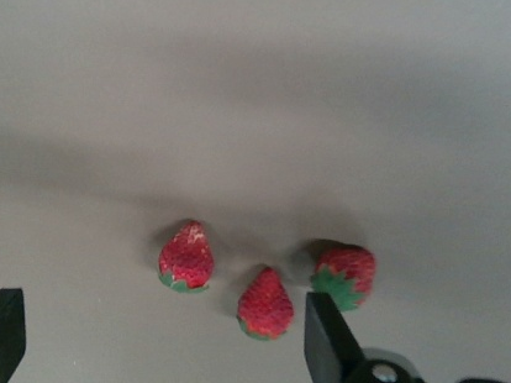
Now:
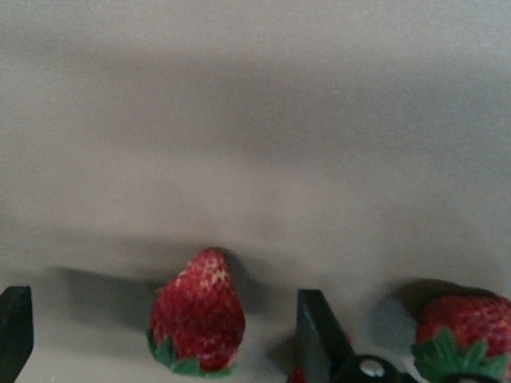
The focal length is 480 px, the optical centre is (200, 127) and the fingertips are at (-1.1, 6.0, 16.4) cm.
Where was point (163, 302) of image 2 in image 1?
[167, 251]
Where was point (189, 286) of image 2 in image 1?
[181, 242]
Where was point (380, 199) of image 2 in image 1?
[295, 193]
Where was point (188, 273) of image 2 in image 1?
[180, 235]
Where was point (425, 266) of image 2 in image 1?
[321, 231]
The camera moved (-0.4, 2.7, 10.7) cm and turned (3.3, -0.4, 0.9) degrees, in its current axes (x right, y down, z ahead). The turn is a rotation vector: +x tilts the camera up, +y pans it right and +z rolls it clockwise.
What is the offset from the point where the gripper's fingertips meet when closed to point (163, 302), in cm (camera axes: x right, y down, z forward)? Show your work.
Same point in image 1: (167, 251)
Lens distortion: small, but the parallax is too slight for a reliable depth
Depth ≈ 14.5 cm
Right of the camera = (x - centre x) * depth / focal length = (163 - 200) * 14.5 / 480 = -1.1 cm
Down from the camera = (y - centre y) * depth / focal length = (302 - 127) * 14.5 / 480 = 5.3 cm
Offset = (right, down, depth) - fingertips = (-1.1, 5.3, 14.5) - (-1.1, 6.0, 16.4) = (0.0, -0.7, -1.9) cm
If I closed now, would that point be between the fingertips? yes
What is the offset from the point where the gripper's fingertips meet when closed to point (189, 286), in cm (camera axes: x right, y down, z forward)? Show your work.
Same point in image 1: (181, 242)
Lens distortion: small, but the parallax is too slight for a reliable depth
Depth ≈ 14.4 cm
Right of the camera = (x - centre x) * depth / focal length = (189 - 200) * 14.4 / 480 = -0.3 cm
Down from the camera = (y - centre y) * depth / focal length = (286 - 127) * 14.4 / 480 = 4.8 cm
Offset = (right, down, depth) - fingertips = (-0.3, 4.8, 14.4) - (-1.1, 6.0, 16.4) = (0.8, -1.2, -2.0) cm
If I closed now, would that point be between the fingertips? maybe
